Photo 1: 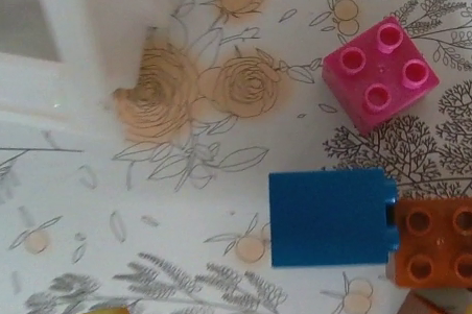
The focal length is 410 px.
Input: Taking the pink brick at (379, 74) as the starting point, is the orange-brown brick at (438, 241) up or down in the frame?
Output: Down.
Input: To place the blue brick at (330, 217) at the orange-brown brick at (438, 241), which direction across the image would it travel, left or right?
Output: Right.
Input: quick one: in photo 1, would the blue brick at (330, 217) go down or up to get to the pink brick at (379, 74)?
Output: Up.
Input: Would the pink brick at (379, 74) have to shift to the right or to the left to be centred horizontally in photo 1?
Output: Left.
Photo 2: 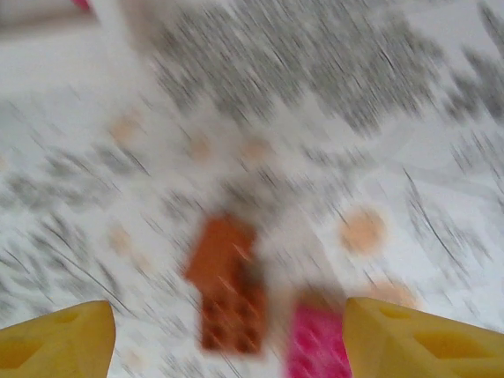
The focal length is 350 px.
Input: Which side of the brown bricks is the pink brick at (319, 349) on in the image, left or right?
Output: Right.
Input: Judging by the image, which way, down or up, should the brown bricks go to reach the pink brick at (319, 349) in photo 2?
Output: Down.
